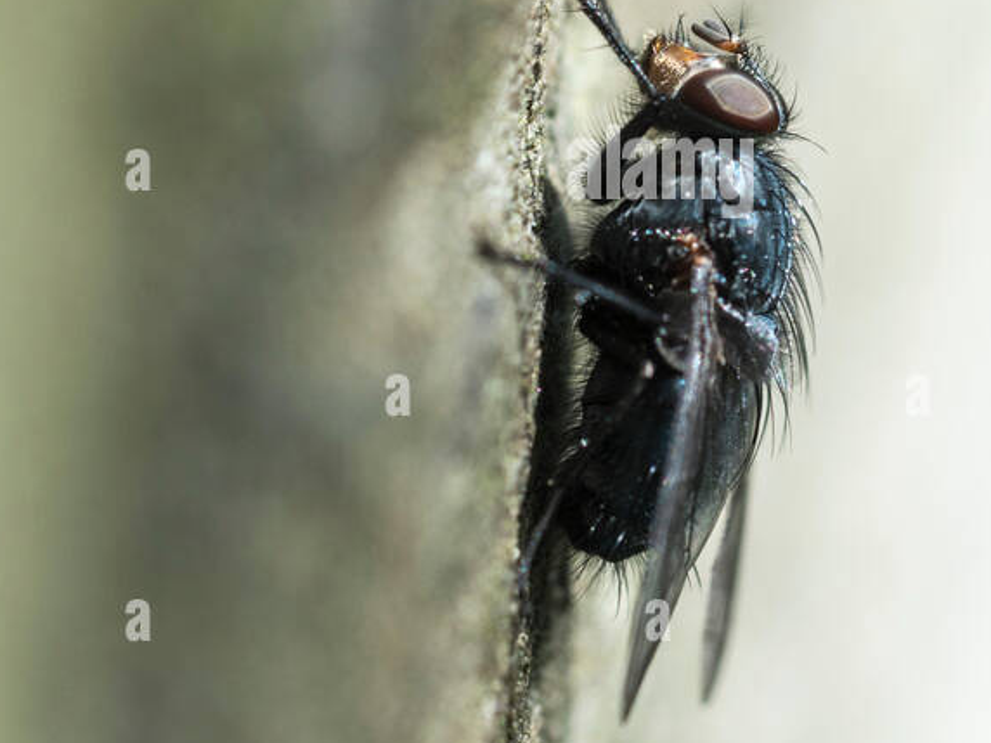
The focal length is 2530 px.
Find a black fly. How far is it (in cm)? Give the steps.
Pixel: (680, 312)
Edge pixels: (629, 709), (700, 23)
Size in pixels = sqrt((700 - 629)^2 + (709 - 23)^2) = 690 px
Physical size ≈ 1.1 cm
Depth = focal length * physical size / size in pixels = 2530 * 1.1 / 690 = 4.0 cm
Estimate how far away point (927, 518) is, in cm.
5.5
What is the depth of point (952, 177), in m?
0.055
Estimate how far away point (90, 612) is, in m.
0.035
